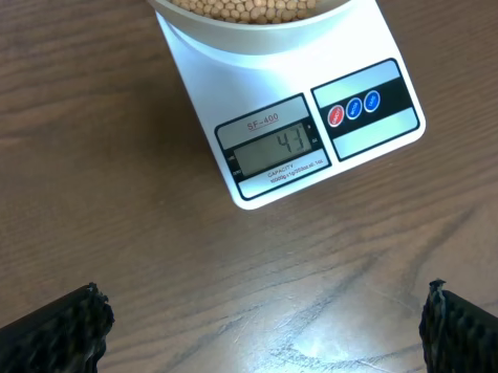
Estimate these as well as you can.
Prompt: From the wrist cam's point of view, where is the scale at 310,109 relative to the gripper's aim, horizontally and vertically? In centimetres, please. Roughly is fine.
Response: right 3 centimetres; up 2 centimetres

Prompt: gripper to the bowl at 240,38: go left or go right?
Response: left

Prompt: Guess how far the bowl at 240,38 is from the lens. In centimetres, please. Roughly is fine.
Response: 17 centimetres

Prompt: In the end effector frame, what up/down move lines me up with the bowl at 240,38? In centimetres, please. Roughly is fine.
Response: up 7 centimetres

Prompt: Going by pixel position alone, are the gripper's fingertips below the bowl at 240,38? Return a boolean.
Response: true

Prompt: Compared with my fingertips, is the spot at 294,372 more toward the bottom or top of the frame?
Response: bottom

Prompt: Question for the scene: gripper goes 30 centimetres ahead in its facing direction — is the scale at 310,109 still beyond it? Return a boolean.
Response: false

